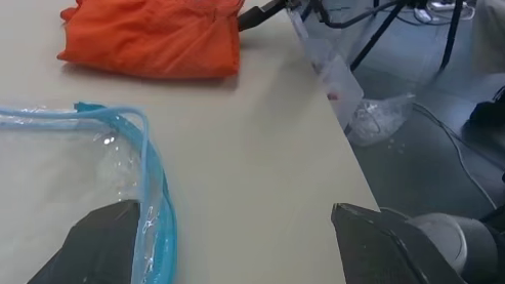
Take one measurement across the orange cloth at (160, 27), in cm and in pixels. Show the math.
True span: about 17.0 cm
Endpoints: (65, 23), (238, 32)
Apparent span = sqrt((238 - 65)^2 + (32 - 23)^2) = 173 px
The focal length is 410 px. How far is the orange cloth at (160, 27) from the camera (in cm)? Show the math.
Distance = focal length * true span / apparent span = 410 * 17.0 / 173 = 40.3 cm
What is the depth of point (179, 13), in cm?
40.1
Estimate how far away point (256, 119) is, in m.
0.340
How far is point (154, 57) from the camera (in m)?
0.379
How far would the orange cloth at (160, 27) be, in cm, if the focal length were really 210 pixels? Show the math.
Distance = focal length * true span / apparent span = 210 * 17.0 / 173 = 20.6 cm
